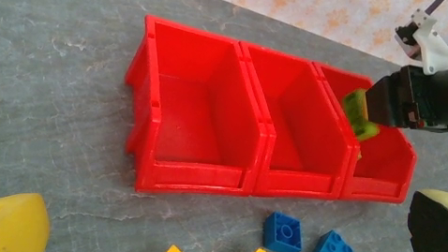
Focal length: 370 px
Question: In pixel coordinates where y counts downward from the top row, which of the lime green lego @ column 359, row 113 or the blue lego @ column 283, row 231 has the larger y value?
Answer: The blue lego

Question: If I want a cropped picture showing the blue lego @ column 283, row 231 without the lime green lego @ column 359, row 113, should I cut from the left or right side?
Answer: Right

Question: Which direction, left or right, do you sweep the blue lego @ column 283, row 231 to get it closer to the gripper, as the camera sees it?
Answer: Left

